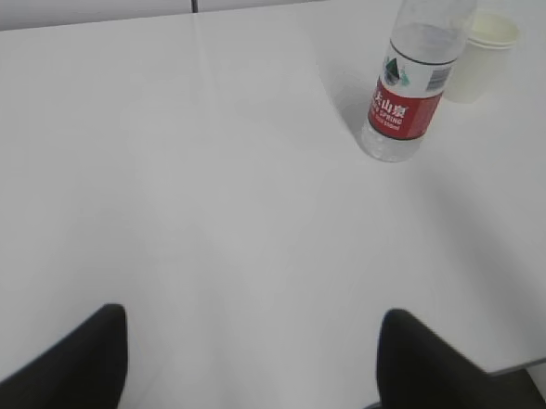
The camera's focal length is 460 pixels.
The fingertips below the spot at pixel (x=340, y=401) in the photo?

No.

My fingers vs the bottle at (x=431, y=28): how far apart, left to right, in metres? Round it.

Right: 0.14 metres.

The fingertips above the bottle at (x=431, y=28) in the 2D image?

No.

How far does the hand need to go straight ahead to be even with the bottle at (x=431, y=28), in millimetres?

290 millimetres.

